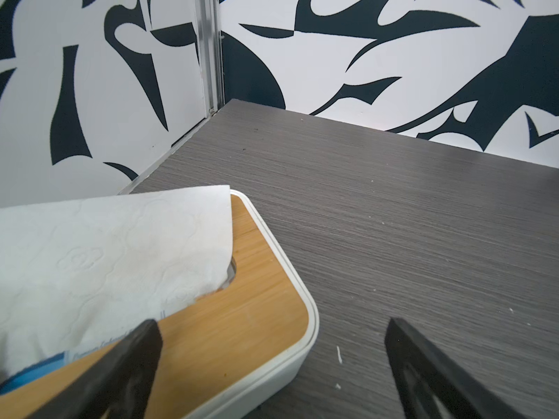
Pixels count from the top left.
Along the optical axis, the surface at (500, 57) is offset behind the surface at (207, 349) by 0.25 m.
The surface at (523, 369) and the surface at (99, 267) are 0.29 m apart.
Of the surface at (523, 369) and the surface at (99, 267), the one sitting further away is the surface at (523, 369).
Between the surface at (157, 375) and the tissue at (72, 254), the distance is 0.07 m.
